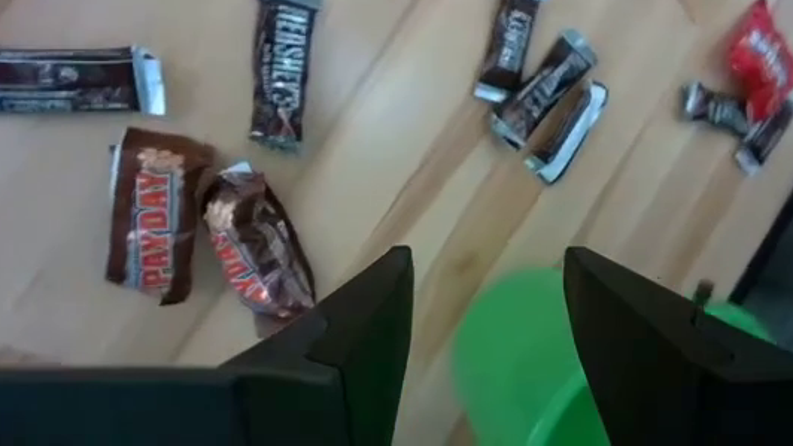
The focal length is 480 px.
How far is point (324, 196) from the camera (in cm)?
27.4
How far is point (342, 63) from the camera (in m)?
0.263
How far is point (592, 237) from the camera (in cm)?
35.6
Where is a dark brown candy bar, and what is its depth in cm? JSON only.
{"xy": [163, 161], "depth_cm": 22.4}
